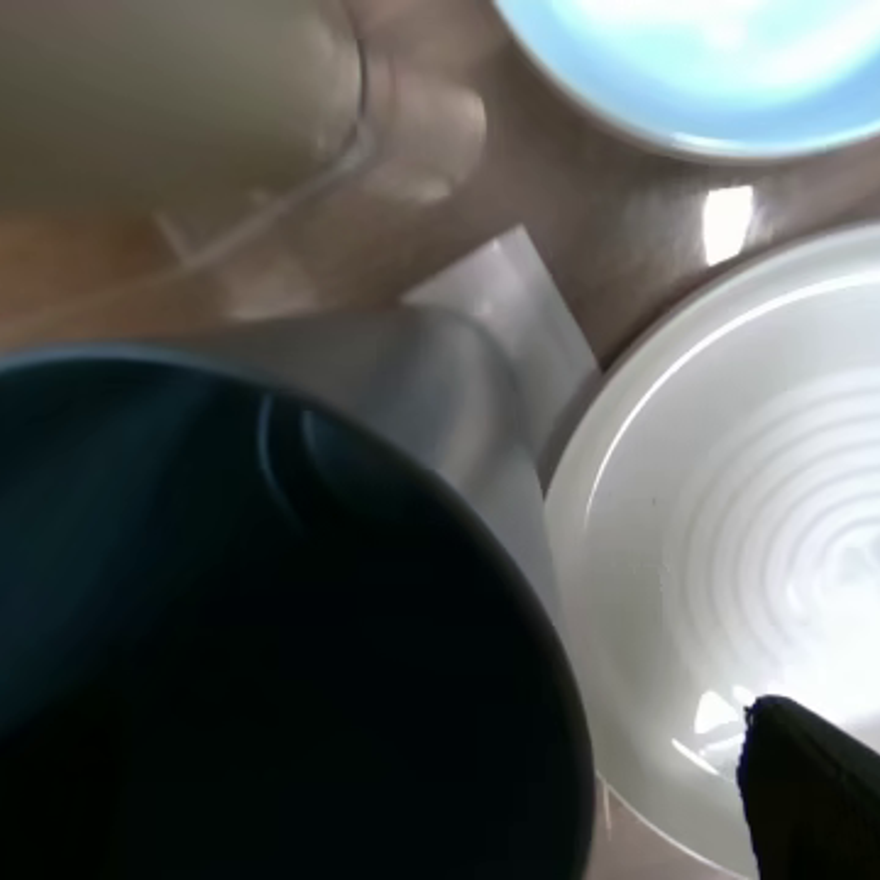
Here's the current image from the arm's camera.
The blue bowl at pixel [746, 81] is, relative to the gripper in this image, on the right.
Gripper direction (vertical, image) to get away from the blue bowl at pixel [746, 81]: down.
